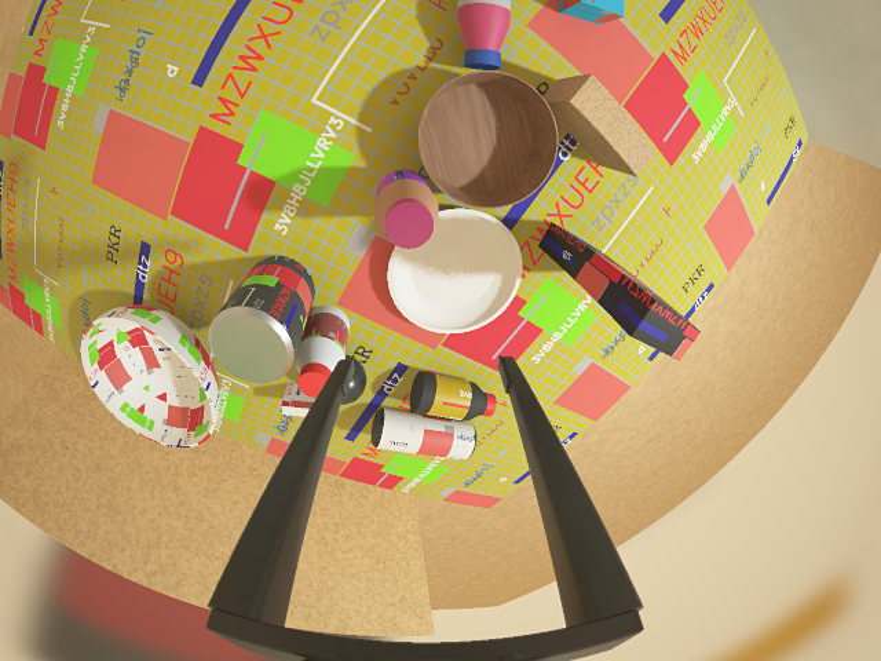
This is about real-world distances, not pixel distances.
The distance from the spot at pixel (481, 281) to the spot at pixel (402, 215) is 172 mm.
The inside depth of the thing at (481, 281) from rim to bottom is 15 mm.
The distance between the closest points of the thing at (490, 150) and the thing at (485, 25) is 8 mm.
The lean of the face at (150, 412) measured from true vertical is 23°.
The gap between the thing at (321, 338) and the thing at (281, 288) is 4 mm.
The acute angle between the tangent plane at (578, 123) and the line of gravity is 0°.
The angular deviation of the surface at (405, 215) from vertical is 90°.
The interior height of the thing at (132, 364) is 75 mm.
